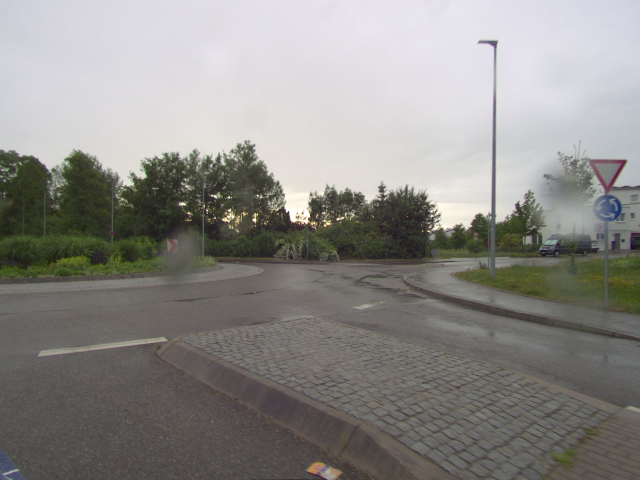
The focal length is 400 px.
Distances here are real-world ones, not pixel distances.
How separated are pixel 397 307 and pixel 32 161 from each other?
9091 centimetres

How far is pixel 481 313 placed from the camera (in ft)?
31.6

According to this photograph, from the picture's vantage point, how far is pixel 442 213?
4385cm

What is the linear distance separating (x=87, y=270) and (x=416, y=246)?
110 ft

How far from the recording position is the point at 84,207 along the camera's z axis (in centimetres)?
4497

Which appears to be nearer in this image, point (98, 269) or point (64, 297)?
point (64, 297)

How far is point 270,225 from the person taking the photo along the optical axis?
4303 centimetres

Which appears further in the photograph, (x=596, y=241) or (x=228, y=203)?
(x=596, y=241)

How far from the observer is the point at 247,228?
133 ft

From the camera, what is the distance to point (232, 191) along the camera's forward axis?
43.5m

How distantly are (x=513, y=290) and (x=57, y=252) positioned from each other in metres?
16.0

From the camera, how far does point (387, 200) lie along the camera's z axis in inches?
1810

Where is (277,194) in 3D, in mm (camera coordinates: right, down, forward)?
(-5740, -5927, 53310)

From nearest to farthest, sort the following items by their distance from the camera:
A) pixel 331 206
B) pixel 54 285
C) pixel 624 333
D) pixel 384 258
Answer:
pixel 624 333 < pixel 54 285 < pixel 384 258 < pixel 331 206

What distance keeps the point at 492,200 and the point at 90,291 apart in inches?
504

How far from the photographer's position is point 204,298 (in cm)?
1015

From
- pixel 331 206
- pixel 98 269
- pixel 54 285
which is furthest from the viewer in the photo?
pixel 331 206

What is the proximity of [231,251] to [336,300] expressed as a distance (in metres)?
27.5

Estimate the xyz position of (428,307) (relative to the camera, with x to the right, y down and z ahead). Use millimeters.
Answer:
(2609, 1588, 9832)

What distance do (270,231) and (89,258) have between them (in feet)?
96.2

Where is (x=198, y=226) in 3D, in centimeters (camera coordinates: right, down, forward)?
(-1257, -138, 4047)

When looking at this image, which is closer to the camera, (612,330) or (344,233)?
(612,330)

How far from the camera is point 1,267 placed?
1299 cm
